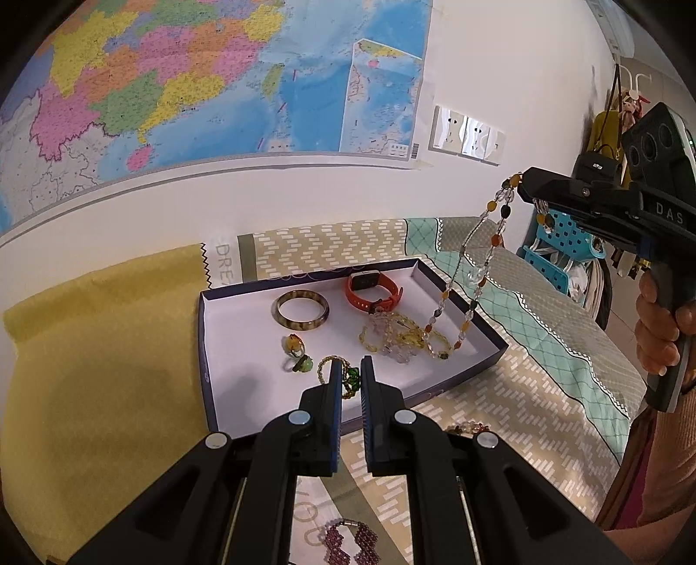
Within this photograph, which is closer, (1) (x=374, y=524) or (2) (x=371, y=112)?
(1) (x=374, y=524)

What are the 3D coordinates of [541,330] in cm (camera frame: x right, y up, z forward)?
(29.8, -4.6, 33.3)

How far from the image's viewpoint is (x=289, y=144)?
0.307 m

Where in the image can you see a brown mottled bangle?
(301, 310)

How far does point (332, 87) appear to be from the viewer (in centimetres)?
27.6

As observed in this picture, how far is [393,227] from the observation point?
0.452 meters

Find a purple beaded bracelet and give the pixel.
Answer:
(350, 541)

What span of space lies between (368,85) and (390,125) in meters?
0.078

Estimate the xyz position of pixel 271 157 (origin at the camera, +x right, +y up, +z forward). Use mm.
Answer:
(-102, 188, 307)

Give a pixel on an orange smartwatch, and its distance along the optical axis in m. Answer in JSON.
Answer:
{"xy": [373, 290], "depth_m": 0.350}

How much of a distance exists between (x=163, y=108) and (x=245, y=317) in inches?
10.96

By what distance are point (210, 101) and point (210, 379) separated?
1.011ft

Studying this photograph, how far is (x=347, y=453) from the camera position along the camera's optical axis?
7.29 inches

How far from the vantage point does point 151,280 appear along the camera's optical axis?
285 millimetres

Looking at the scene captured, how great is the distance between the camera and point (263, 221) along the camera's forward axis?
357 mm

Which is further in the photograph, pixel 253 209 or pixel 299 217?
pixel 299 217

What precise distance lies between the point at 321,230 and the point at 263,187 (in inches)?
4.34

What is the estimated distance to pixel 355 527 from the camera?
0.137m

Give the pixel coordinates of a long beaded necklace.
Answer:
[476,256]

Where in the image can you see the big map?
(209, 78)

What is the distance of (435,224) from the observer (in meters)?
0.501

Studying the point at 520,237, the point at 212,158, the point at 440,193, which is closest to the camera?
the point at 212,158

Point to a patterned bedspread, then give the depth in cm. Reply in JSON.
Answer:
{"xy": [500, 417], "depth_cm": 21.8}
